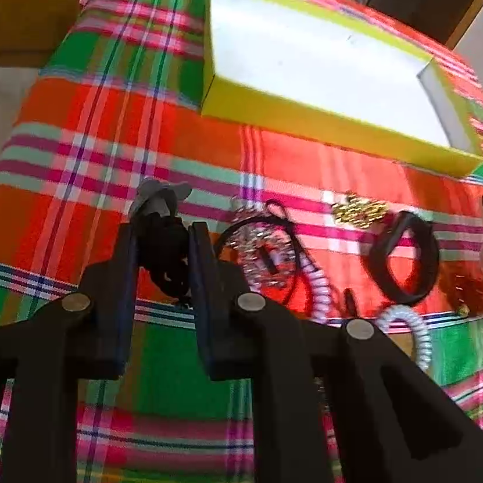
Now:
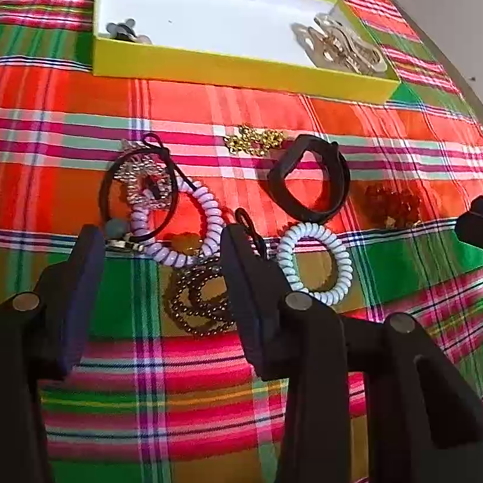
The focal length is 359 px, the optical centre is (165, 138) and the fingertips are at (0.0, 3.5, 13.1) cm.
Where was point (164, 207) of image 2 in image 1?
[283, 285]
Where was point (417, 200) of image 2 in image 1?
out of view
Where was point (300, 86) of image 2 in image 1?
[399, 154]
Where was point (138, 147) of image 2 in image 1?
[257, 212]
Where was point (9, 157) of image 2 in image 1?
[105, 202]
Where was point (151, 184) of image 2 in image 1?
[264, 254]
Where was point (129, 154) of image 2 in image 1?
[248, 220]
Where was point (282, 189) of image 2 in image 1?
[383, 268]
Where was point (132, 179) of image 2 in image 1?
[249, 248]
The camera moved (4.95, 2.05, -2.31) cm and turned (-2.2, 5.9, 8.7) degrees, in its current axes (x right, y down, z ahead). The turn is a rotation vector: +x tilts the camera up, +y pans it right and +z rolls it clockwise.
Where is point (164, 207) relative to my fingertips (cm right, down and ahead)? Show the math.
In image 1: (283, 285)
Lens distortion: too large to triangulate
Estimated depth ≈ 19.8 cm
Right of the camera = (x − centre x) × depth / focal length = (164 − 165) × 19.8 / 359 = -0.1 cm
Down from the camera = (y − centre y) × depth / focal length = (207 − 138) × 19.8 / 359 = 3.8 cm
From the fingertips = (right, down, depth) − fingertips = (-0.1, 3.8, 19.8) − (0.0, 3.5, 13.1) = (-0.1, 0.3, 6.7) cm
Between the fingers? no
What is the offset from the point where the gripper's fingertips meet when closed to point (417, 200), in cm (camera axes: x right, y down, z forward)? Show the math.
In image 1: out of view, so can't triangulate
Estimated depth ≈ 22.0 cm
Right of the camera ≈ 19.1 cm
Down from the camera ≈ 4.7 cm
From the fingertips = (right, down, depth) − fingertips = (19.1, 4.7, 22.0) − (0.0, 3.5, 13.1) = (19.1, 1.2, 8.9) cm
Between the fingers? no
